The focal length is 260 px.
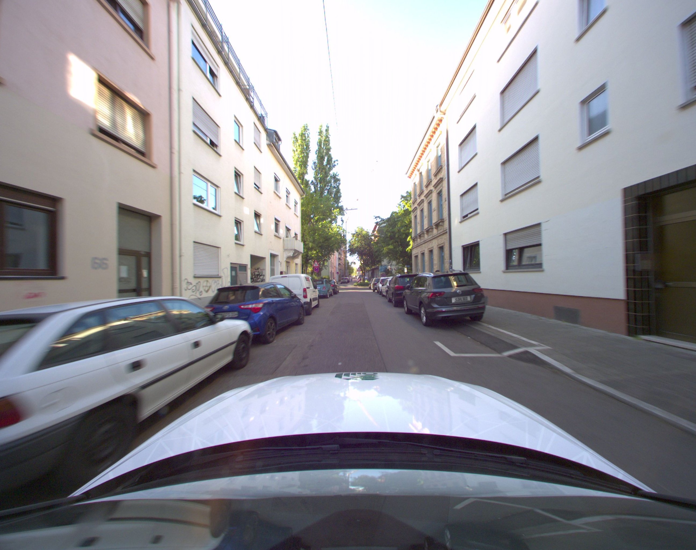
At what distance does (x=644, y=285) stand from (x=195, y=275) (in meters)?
13.0

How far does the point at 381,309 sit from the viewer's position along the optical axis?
12.4m

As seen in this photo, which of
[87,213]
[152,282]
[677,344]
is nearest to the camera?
[677,344]

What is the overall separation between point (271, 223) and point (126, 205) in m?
12.6

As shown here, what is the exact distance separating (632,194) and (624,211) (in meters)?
0.33

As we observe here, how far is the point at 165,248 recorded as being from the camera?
8.44 meters

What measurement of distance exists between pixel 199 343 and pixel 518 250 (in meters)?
10.1

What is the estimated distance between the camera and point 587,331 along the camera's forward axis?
20.3 ft

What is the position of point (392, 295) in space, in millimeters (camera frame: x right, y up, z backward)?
(2113, -1150, -13837)

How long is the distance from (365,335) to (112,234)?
697 centimetres

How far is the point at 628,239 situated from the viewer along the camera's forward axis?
546 centimetres

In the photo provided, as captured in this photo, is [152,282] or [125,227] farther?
[152,282]

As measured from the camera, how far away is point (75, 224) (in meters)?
5.74

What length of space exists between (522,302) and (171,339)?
32.9ft

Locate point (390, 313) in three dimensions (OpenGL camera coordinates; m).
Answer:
(1.64, -1.70, -11.26)

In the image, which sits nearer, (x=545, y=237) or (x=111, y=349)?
(x=111, y=349)

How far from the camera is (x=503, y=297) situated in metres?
10.2

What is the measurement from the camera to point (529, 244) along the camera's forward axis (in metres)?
8.67

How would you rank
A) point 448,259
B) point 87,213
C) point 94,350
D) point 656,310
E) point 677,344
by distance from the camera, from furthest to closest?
point 448,259 > point 87,213 > point 656,310 > point 677,344 > point 94,350

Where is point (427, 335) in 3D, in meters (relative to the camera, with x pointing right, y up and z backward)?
(2.01, -1.65, -6.99)

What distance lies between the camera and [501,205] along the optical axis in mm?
10144

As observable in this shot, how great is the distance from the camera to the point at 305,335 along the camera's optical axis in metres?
7.09

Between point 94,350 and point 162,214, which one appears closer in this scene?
point 94,350
